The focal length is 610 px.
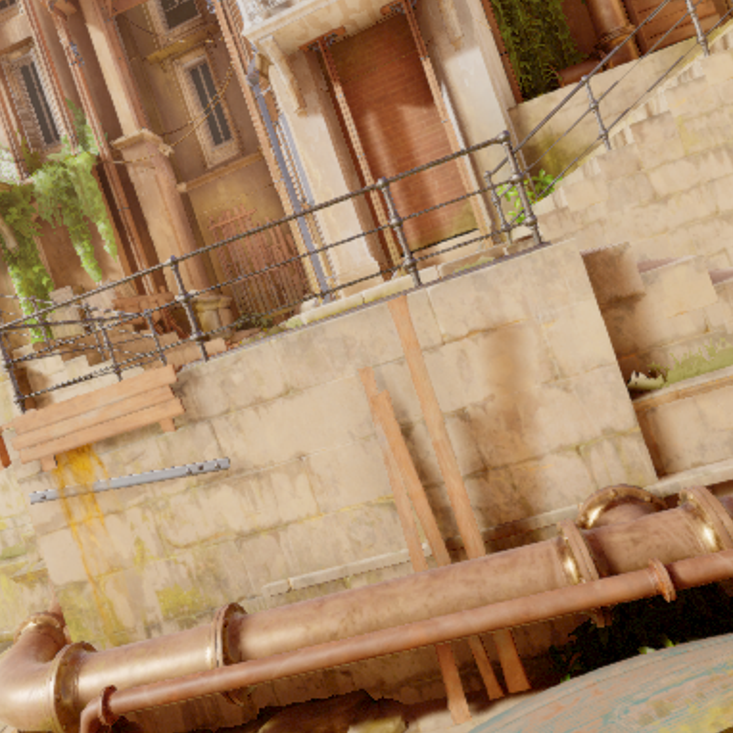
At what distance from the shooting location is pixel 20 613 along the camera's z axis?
9841 millimetres

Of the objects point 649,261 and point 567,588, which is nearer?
point 567,588

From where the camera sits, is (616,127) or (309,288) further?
(309,288)

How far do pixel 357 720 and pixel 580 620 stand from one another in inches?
79.8

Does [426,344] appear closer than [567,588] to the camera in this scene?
No

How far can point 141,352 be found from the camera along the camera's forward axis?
981 cm

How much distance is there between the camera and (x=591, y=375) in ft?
16.7

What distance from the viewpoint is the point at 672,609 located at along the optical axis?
16.7ft

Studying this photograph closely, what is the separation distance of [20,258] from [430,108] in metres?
11.2

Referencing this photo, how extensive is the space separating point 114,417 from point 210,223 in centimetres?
1181

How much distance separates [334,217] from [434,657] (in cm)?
722

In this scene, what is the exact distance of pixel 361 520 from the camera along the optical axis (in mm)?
5409

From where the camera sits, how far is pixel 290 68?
993 centimetres

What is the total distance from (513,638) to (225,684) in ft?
7.56

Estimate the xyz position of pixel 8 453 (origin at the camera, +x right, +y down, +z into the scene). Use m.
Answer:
(-3.42, 0.83, 5.59)

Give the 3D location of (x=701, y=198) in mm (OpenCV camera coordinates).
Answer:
(4000, -2063, 7777)

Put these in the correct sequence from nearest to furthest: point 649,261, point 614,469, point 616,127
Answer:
point 614,469
point 649,261
point 616,127

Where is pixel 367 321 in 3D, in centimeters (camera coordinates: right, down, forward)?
(-1, -39, 517)

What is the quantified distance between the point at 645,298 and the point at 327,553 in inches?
134

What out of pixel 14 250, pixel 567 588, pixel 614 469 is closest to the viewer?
pixel 567 588

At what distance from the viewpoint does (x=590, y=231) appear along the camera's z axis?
26.0ft

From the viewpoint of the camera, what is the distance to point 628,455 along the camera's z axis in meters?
5.17

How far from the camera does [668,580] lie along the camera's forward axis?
422cm
